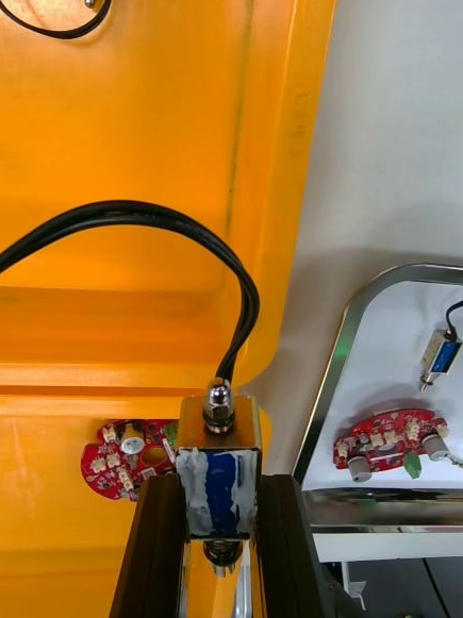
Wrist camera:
Input: I need to know if the point at [391, 11] is closer than 41 cm to the camera. Answer yes or no.
Output: yes
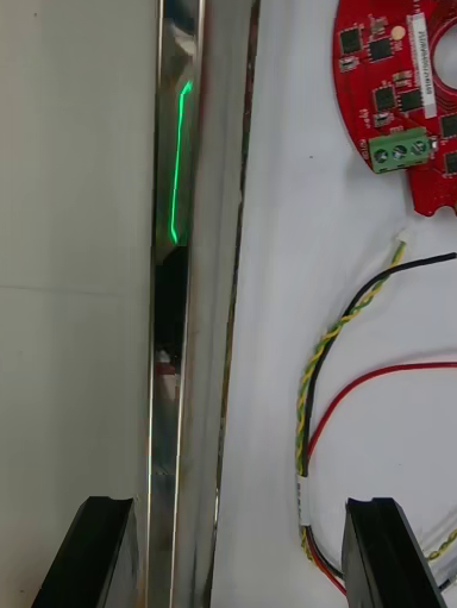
Input: I need to know if the board near [443, 82] is closer than 26 cm to the camera. Answer yes or no.
Output: yes
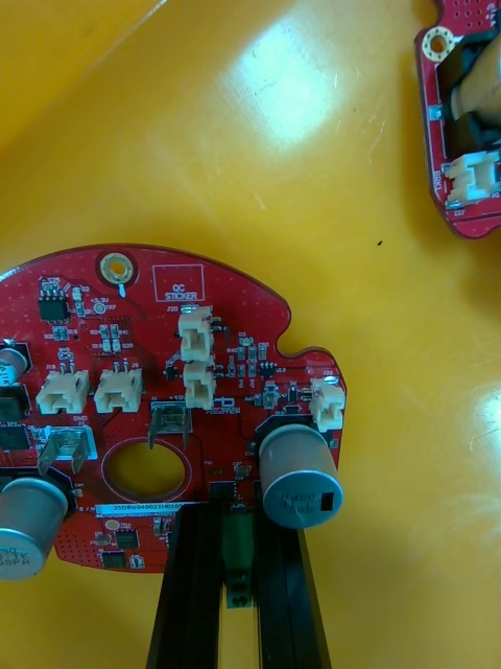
Input: I need to know if the point at [219, 330] is closer than 4 cm to the camera. Answer yes or no.
Output: no
